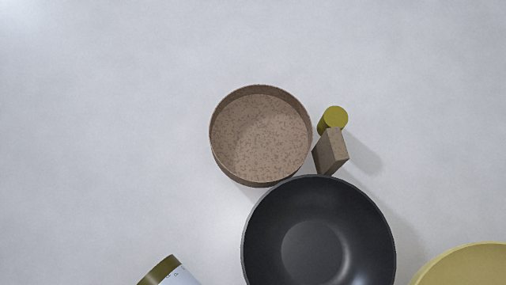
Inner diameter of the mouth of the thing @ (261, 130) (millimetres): 124
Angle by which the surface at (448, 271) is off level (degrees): 39
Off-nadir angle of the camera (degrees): 19
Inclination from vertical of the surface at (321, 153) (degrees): 0
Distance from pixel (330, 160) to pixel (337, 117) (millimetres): 69
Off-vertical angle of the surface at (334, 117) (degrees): 90
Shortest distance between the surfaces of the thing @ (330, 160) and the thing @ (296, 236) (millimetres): 5
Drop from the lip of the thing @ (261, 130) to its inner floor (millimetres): 25
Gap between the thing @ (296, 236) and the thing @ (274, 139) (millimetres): 8
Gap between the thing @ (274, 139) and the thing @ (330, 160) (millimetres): 5
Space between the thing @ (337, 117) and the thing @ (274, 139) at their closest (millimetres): 14
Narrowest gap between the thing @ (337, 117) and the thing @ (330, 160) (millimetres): 15
